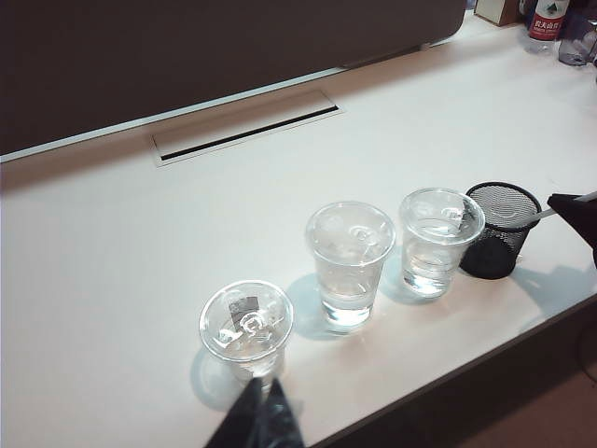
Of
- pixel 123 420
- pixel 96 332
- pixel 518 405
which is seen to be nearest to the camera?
pixel 123 420

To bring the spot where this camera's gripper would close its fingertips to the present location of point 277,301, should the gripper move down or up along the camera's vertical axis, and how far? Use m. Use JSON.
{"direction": "down", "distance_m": 0.043}

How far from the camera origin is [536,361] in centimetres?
118.2

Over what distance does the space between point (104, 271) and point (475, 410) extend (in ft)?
3.159

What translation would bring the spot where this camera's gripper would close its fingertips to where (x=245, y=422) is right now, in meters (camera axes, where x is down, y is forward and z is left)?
(0.000, -0.014, 0.002)

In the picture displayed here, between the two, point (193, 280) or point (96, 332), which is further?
point (193, 280)

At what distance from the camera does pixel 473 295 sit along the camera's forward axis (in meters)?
0.562

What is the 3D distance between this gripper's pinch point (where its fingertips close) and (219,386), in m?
0.434

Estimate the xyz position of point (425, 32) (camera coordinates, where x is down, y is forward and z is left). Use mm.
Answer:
(-474, 1047, -294)

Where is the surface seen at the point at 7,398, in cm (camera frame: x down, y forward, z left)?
(20.2, 49.3, 34.9)

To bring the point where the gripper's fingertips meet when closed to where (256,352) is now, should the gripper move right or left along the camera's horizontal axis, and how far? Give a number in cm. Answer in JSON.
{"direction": "left", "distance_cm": 3.9}

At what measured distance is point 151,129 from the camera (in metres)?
0.889

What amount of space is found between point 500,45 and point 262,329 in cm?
103.1

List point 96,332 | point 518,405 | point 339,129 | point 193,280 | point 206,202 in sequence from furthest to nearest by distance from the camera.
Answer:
1. point 518,405
2. point 339,129
3. point 206,202
4. point 193,280
5. point 96,332

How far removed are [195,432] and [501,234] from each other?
428 millimetres

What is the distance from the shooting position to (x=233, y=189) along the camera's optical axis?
741 millimetres

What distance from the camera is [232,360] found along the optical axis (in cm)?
40.0

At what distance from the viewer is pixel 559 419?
1.070 meters

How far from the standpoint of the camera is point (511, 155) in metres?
0.769

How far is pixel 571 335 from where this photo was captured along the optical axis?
1233mm

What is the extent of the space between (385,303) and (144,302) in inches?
12.87

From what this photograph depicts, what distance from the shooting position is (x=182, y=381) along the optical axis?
49.9 centimetres

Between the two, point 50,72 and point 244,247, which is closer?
point 244,247

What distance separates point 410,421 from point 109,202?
88.3 centimetres

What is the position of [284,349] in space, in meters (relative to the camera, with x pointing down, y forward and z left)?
(0.153, 0.520, 0.026)

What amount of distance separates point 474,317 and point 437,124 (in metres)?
0.451

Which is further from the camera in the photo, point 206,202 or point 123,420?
point 206,202
